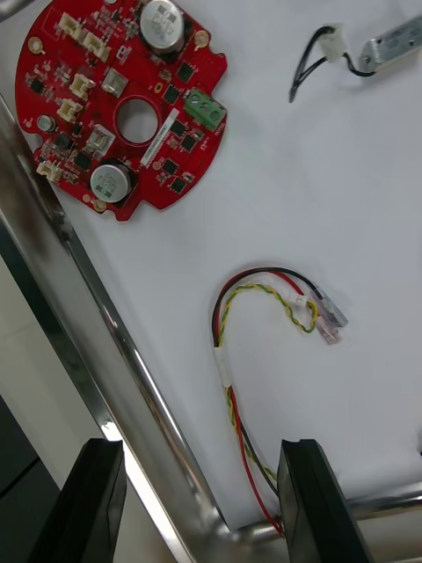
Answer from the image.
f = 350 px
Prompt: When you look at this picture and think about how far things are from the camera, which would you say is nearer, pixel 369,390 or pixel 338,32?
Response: pixel 338,32

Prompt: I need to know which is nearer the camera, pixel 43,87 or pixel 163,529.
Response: pixel 43,87

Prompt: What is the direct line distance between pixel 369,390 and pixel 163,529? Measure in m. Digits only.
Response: 0.135

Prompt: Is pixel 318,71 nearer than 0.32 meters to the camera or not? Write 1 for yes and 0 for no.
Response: 1

